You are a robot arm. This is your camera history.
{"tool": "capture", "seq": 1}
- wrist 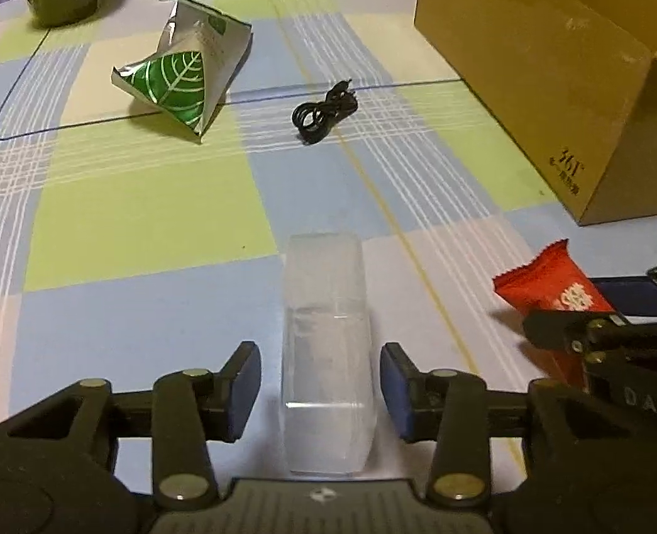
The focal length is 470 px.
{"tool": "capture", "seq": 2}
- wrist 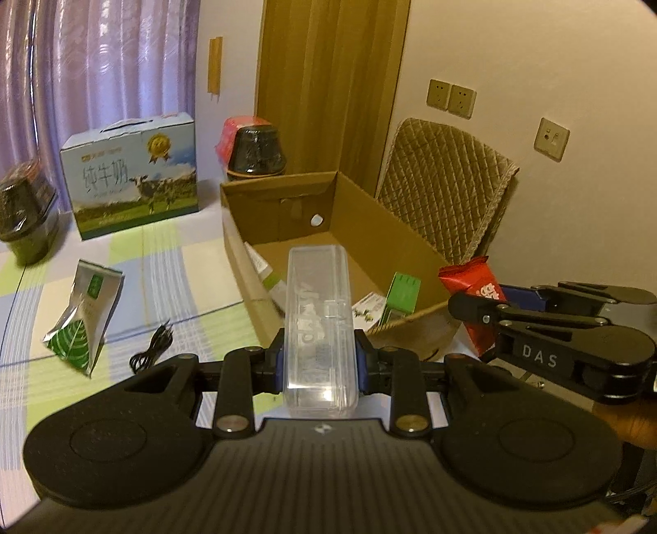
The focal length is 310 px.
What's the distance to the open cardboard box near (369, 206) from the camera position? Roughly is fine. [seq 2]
18 inches.
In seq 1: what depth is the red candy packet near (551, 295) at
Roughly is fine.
8 inches.
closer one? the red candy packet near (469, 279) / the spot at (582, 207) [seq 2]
The red candy packet near (469, 279).
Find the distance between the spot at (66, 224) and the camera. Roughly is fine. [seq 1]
10 inches.
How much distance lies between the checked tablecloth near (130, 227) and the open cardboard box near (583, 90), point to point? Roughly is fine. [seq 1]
11 inches.
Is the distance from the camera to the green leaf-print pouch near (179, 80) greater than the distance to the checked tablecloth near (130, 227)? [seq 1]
Yes.
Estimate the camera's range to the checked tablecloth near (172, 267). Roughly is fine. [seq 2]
19 inches.
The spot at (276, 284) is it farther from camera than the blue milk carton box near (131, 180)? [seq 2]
No.
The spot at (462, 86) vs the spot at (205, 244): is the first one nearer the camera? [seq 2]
No.
